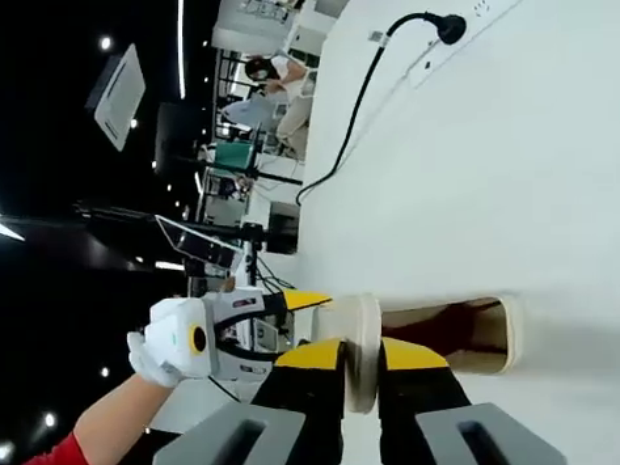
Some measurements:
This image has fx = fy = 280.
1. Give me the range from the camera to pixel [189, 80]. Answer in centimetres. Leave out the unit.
424.6
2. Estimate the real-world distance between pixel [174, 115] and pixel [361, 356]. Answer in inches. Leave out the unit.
78.1
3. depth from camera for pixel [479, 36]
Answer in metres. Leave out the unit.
0.173
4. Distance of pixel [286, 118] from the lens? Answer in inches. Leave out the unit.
92.3
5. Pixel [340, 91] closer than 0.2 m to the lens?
Nope
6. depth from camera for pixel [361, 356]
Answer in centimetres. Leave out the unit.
10.3
